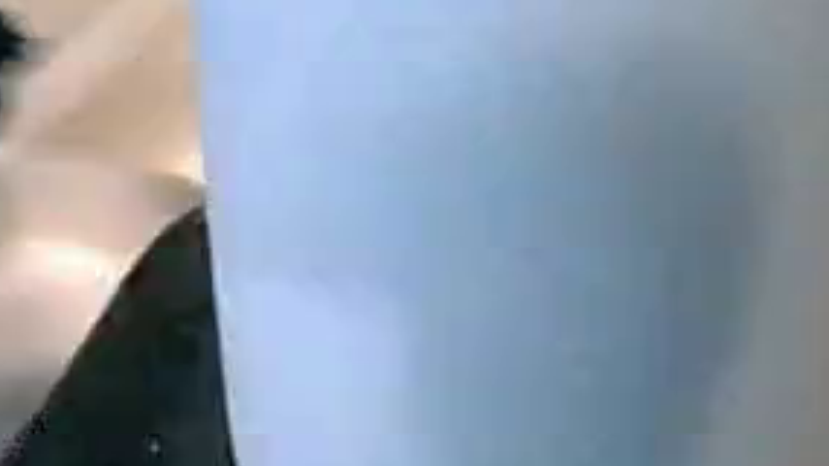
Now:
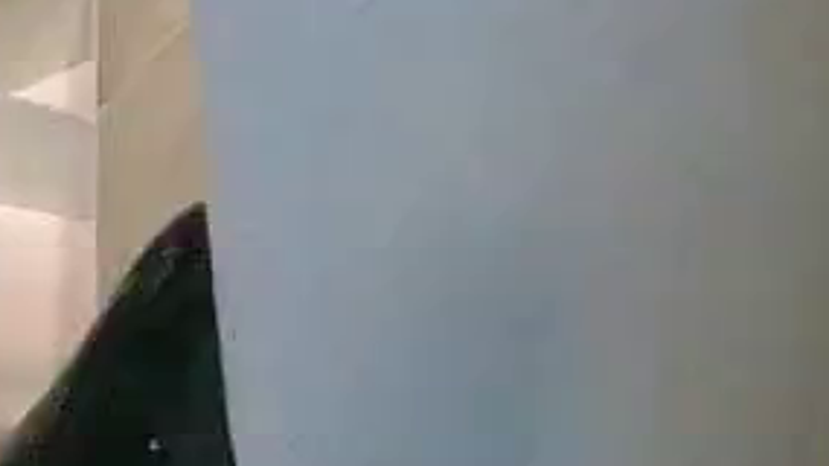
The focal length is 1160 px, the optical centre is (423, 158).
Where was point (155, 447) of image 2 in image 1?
on the gripper
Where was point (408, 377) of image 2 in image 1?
out of view
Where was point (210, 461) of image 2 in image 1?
on the gripper
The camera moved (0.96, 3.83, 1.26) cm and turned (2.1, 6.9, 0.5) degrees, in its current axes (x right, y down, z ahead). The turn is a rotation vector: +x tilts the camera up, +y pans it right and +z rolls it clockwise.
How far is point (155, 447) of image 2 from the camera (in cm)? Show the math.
Same point in image 1: it moves with the camera, so can't triangulate
Depth ~ 6.5 cm
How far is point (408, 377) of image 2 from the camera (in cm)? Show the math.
Same point in image 1: out of view, so can't triangulate
Depth ~ 5.9 cm
